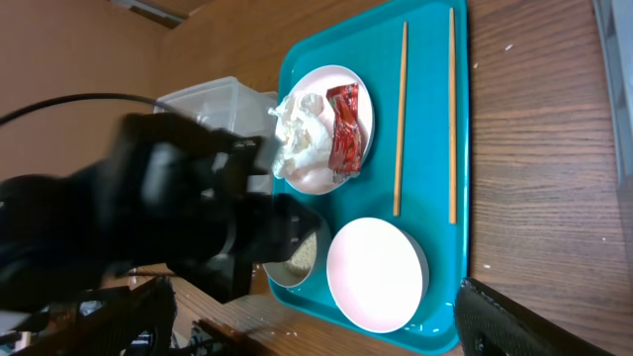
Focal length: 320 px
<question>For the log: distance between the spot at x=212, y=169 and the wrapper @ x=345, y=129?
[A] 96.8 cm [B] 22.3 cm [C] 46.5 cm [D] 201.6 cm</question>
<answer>B</answer>
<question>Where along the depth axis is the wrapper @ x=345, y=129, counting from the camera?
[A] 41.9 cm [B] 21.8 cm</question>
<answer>A</answer>
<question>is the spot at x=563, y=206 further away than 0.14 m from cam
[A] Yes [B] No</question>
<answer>A</answer>
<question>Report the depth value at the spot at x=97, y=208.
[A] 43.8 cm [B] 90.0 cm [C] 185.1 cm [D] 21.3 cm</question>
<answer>D</answer>
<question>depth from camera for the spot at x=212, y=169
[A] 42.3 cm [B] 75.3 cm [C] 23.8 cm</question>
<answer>C</answer>
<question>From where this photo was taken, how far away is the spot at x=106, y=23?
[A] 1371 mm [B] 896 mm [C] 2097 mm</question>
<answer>B</answer>
